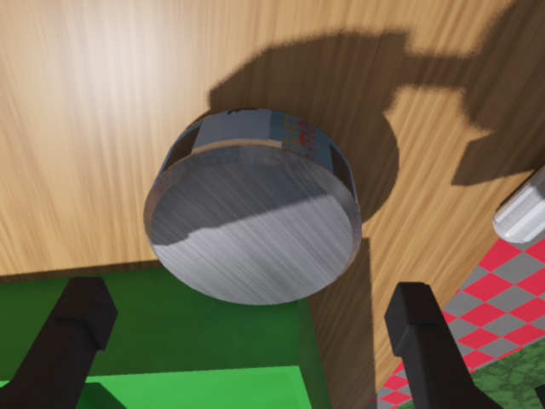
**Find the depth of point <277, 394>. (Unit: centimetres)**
30.1

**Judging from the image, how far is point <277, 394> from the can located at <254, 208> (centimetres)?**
22.9

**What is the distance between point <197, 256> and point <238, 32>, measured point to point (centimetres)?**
8.4

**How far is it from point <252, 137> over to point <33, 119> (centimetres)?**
9.6

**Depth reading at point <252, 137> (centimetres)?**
12.3

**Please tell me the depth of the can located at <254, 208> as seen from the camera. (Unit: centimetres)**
13.1

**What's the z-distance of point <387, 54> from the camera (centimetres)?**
12.9

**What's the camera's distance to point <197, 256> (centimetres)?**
14.9

